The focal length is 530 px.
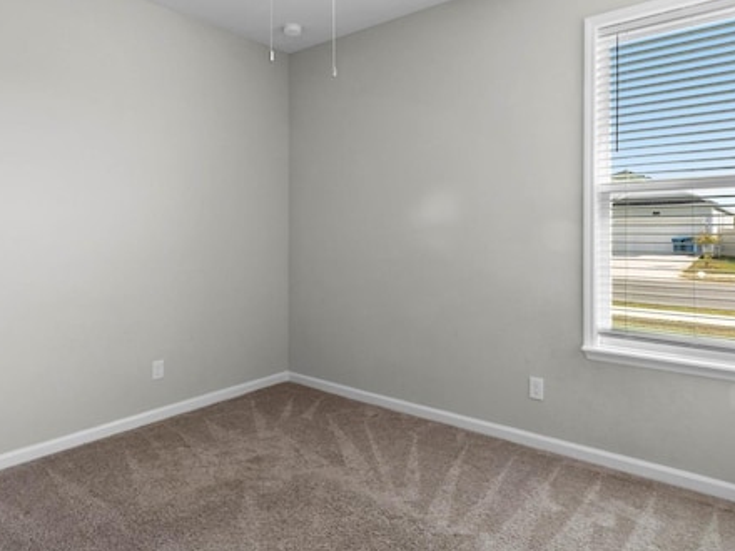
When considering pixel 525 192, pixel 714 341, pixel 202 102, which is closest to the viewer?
pixel 714 341

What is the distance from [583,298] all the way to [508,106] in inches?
46.2

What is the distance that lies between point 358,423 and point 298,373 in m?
1.03

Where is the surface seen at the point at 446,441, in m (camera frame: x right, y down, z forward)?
(0.47, 0.97, 3.17)

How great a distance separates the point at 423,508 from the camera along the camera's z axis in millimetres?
2433

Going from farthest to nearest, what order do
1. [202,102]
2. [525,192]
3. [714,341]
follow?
[202,102], [525,192], [714,341]

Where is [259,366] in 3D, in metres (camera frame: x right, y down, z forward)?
(-0.84, 0.70, 4.21)

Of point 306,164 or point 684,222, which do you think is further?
point 306,164

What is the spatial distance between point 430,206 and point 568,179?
0.92 m

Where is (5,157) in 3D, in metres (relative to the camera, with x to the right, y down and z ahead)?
(-1.87, -0.61, 2.77)

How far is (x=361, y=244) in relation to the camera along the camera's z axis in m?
3.86

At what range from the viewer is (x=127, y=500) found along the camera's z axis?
8.30ft

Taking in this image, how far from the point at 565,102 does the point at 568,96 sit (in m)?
0.04

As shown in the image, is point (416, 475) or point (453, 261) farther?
point (453, 261)

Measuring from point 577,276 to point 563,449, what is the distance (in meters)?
0.96

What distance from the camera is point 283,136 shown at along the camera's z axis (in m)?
4.24

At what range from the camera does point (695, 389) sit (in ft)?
8.32

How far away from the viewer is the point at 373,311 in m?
3.83

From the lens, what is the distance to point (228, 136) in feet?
12.6

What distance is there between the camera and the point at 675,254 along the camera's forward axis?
261 centimetres

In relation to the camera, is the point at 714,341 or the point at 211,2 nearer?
the point at 714,341

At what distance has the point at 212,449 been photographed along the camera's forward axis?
122 inches

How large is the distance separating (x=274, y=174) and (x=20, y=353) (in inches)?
82.4
